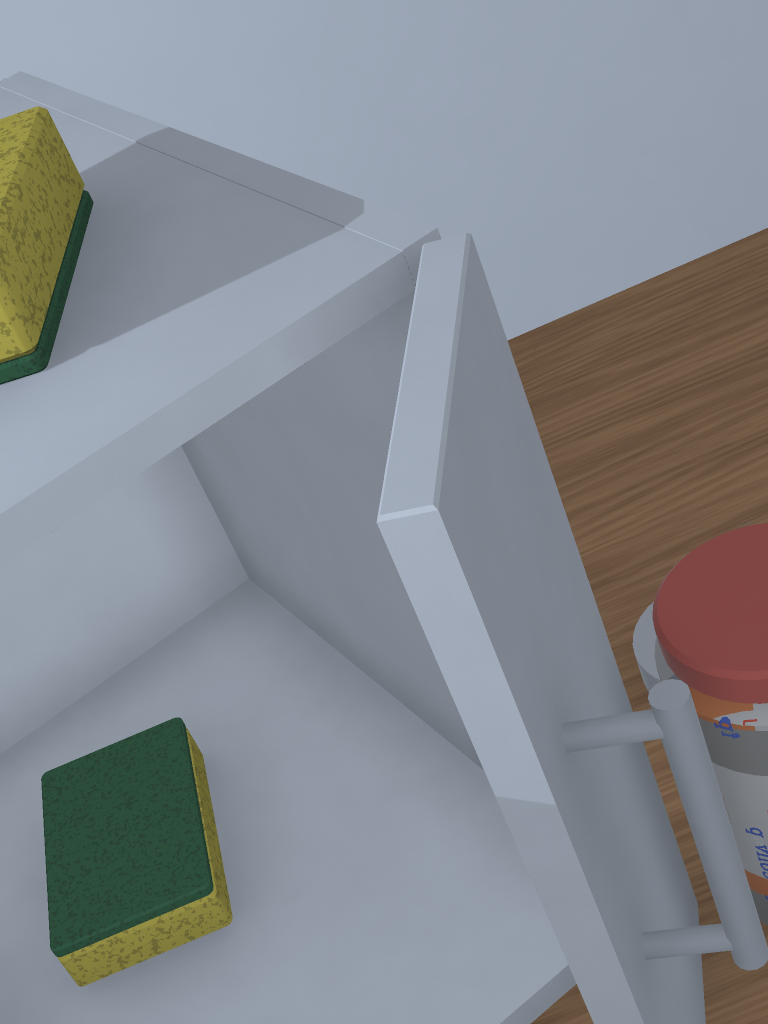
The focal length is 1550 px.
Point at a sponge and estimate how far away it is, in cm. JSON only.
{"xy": [131, 853], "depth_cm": 66.3}
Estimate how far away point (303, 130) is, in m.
1.026
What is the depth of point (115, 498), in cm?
77.4
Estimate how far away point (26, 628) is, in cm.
77.3
